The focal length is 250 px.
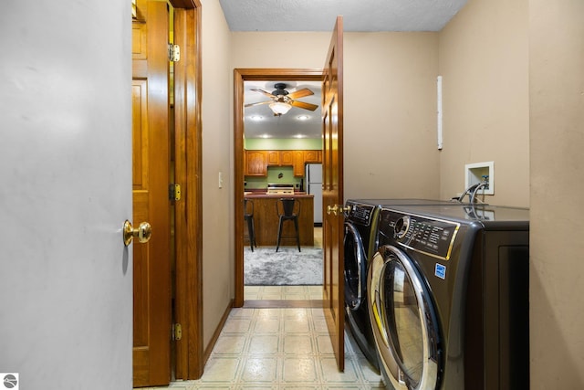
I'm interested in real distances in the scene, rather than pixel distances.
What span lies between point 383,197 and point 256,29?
6.00 feet

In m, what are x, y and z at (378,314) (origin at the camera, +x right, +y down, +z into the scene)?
(0.40, 0.56, 1.14)

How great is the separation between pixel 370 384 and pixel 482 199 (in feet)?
4.51

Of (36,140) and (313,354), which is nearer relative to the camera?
(36,140)

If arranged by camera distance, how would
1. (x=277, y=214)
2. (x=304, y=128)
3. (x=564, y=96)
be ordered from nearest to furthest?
(x=564, y=96) → (x=277, y=214) → (x=304, y=128)

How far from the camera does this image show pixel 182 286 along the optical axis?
4.31ft

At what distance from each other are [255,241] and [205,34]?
3304mm

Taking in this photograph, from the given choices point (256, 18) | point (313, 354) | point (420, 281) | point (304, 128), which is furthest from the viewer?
point (304, 128)

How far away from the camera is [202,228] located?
1.41 metres

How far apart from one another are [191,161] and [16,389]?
1084 mm

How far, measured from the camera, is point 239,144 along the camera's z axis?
83.9 inches

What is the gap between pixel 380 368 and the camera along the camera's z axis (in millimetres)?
1207

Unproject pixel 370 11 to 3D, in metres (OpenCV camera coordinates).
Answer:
(0.60, -1.41, 1.90)

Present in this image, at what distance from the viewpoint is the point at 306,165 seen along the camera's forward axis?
6773 millimetres

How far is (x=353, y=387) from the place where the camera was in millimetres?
1297

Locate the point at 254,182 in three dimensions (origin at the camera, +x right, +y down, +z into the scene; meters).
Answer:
(-1.10, -0.37, 7.16)

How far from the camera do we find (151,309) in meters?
1.28

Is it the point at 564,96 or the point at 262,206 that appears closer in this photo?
the point at 564,96

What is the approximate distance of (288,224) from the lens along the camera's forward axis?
4348mm

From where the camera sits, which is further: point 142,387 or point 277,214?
point 277,214

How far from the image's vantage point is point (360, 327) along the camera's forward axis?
4.86 ft

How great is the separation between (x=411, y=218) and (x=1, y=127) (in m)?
1.07

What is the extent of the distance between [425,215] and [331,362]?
3.69 feet
